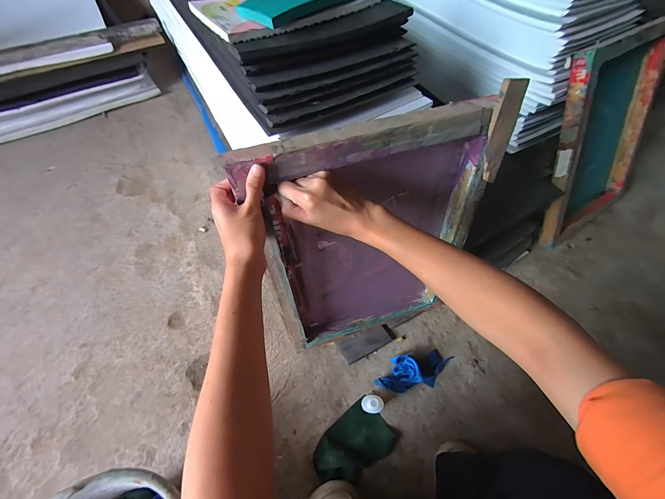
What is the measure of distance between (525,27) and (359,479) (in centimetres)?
95.7

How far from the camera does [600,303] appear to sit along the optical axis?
0.756 m

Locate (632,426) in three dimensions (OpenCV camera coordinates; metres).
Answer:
(0.185, 0.109, 0.175)

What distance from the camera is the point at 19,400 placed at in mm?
584

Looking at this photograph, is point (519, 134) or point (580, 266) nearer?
point (519, 134)

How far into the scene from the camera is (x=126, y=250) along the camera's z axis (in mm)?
768

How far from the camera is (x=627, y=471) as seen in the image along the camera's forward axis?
173mm

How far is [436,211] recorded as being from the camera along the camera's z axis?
500 millimetres

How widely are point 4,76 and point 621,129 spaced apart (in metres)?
1.890

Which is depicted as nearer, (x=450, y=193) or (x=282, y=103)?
(x=282, y=103)

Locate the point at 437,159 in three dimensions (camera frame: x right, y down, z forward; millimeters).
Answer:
(155, -133, 421)

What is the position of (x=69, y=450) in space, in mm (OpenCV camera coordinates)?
(-503, 384, 543)

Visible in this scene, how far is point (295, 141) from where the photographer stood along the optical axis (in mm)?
318

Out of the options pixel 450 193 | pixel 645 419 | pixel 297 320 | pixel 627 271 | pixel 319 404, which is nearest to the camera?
pixel 645 419

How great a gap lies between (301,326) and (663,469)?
1.507 feet

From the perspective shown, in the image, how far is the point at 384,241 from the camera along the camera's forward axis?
31.5cm

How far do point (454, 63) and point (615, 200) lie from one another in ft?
2.180

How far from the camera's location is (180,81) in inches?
48.52

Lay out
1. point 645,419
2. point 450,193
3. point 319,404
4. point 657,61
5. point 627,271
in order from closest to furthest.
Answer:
point 645,419
point 450,193
point 319,404
point 657,61
point 627,271

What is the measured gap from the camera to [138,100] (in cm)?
111.0

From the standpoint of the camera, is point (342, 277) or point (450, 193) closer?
point (450, 193)

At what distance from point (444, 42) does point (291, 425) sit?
0.993m

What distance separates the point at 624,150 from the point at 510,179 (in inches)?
16.75
